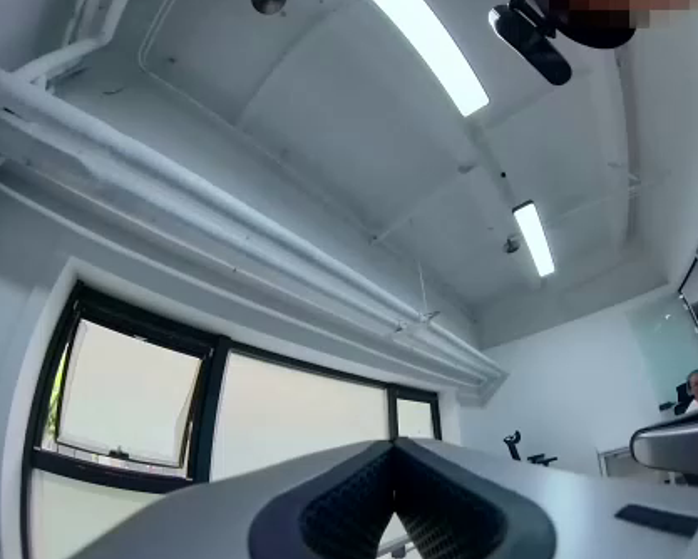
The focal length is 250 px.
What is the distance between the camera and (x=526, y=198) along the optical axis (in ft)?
7.55

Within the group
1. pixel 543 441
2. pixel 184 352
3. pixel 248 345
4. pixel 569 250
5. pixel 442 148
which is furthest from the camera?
pixel 569 250

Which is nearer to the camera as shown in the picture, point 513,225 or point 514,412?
point 513,225

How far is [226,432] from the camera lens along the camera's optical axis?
4.327 ft

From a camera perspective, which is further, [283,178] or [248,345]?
[283,178]

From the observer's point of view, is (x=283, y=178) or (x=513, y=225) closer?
(x=283, y=178)

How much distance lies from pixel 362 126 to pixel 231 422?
2322 millimetres

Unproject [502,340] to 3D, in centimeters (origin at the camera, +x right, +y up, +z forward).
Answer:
(238.0, -90.9, 338.1)

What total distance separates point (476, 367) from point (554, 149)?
2.59 metres

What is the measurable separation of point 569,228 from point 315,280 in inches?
124.07

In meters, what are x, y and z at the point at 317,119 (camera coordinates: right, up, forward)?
(-0.276, 1.268, 1.901)

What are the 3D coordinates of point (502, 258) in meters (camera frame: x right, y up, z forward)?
(2.014, 0.329, 2.980)

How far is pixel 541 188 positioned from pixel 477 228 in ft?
2.71

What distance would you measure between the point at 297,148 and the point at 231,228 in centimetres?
131.1

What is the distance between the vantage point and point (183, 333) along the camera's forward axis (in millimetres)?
1394

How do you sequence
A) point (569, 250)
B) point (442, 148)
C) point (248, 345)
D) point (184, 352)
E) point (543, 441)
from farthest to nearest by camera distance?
point (569, 250)
point (543, 441)
point (442, 148)
point (248, 345)
point (184, 352)

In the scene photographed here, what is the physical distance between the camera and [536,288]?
10.790 feet

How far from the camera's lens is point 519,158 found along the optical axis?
78.52 inches

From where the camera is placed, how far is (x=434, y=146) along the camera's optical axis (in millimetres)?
1997

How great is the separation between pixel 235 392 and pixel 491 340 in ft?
11.94

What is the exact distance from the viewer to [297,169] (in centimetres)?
221.3

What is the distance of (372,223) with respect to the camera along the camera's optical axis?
2675 millimetres

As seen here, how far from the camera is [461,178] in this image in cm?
209.3
